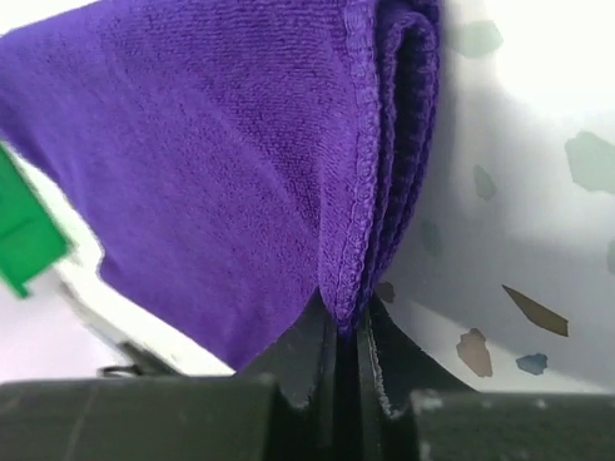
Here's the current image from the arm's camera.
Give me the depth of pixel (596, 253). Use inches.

Pixel (596, 253) sits about 3.8 inches away.

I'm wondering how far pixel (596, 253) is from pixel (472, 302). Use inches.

It's about 1.6 inches.

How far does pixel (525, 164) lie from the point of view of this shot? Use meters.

Looks like 0.097 meters.

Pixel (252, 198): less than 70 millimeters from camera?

no

